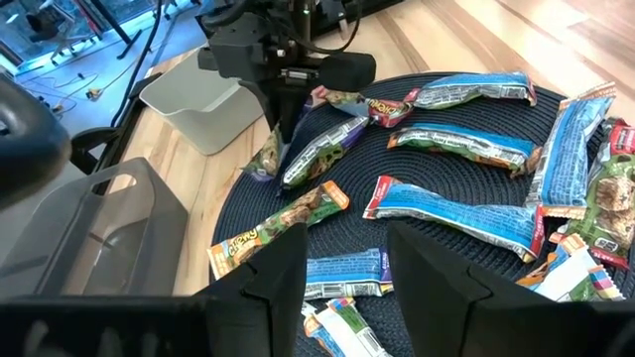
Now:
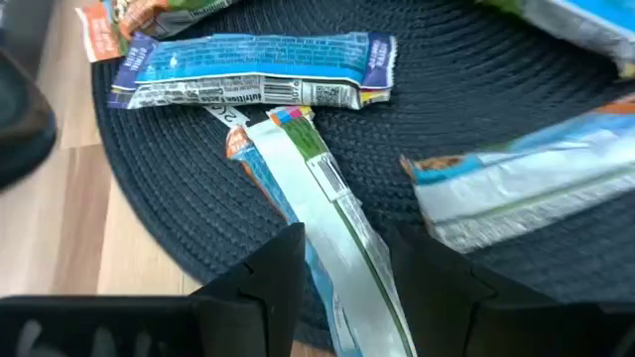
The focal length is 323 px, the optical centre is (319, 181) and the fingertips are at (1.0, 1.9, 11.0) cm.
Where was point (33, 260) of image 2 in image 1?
out of view
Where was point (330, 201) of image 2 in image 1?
out of view
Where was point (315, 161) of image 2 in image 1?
[361, 333]
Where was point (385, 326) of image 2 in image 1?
out of view
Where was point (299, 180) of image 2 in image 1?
[353, 347]
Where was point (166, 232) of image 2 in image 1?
out of view
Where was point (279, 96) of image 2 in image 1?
[333, 293]
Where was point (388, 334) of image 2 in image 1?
out of view
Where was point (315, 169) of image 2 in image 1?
[361, 338]
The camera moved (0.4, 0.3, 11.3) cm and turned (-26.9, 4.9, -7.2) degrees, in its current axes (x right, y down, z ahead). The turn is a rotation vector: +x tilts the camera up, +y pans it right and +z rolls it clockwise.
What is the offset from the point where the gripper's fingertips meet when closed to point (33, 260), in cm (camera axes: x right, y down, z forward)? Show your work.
In image 1: out of view, so can't triangulate
Depth by eye ≈ 16.4 cm
Right of the camera ≈ -14.8 cm
Down from the camera ≈ 4.0 cm
Offset = (right, down, depth) - fingertips = (-14.8, 4.0, 16.4) - (1.0, 1.9, 11.0) = (-15.8, 2.1, 5.4) cm
Is that point where the fingertips would close? no
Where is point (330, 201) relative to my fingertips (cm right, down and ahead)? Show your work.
In image 1: out of view, so can't triangulate
Depth by eye ≈ 12.6 cm
Right of the camera = (x - centre x) · depth / focal length = (330 - 319) · 12.6 / 323 = 0.4 cm
Down from the camera = (y - centre y) · depth / focal length = (201 - 181) · 12.6 / 323 = 0.8 cm
Offset = (right, down, depth) - fingertips = (0.4, 0.8, 12.6) - (1.0, 1.9, 11.0) = (-0.6, -1.1, 1.6) cm
Is that point where the fingertips would close? no
